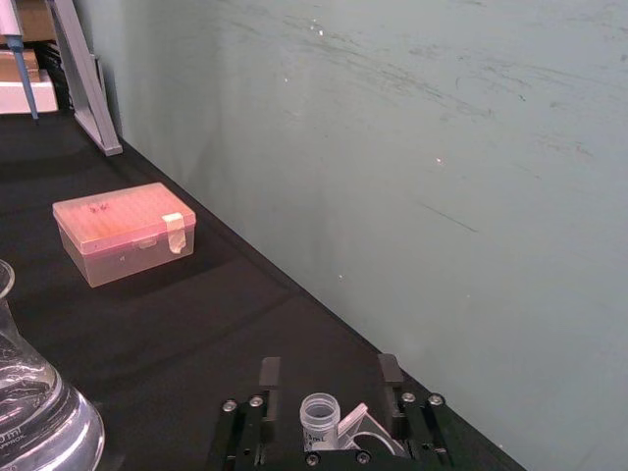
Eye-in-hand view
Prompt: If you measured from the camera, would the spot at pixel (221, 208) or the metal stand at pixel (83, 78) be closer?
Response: Looks like the metal stand at pixel (83, 78).

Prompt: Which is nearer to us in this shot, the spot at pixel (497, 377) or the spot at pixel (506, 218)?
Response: That's the spot at pixel (506, 218).

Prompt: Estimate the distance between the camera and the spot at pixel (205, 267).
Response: It's 438 millimetres away.

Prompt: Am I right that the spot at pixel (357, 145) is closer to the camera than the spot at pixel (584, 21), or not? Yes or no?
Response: No

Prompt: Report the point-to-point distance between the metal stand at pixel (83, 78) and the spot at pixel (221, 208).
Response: Straight line: 672 millimetres.

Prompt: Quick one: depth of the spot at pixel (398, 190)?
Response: Depth: 722 millimetres.

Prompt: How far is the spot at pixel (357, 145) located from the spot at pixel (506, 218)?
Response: They're about 305 millimetres apart.

